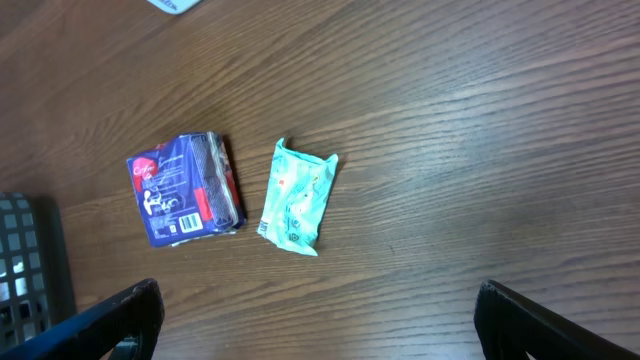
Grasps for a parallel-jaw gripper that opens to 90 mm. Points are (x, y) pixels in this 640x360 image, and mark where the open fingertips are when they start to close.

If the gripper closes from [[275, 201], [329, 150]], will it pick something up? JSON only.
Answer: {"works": false, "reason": "finger_hits_object"}

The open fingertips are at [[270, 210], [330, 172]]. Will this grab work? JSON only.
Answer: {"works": false, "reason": "finger_hits_object"}

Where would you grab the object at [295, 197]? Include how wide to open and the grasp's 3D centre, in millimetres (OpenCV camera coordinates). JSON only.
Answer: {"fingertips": [[266, 186], [332, 211]], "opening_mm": 88, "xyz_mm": [-22, 22, 368]}

